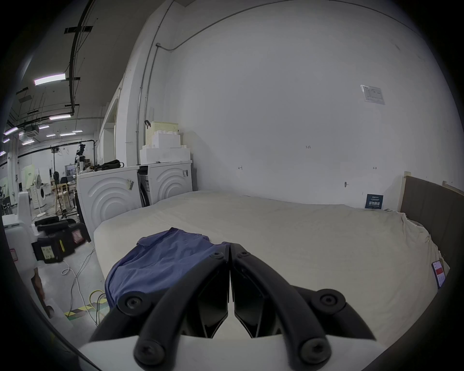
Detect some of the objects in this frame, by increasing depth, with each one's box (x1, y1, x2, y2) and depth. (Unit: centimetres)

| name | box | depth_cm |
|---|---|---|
| blue cloth garment | [105, 228, 223, 308] | 40.9 |
| white foam box | [140, 148, 190, 164] | 112.0 |
| white foam box | [152, 132, 181, 148] | 121.2 |
| white washing machine | [139, 160, 192, 205] | 121.8 |

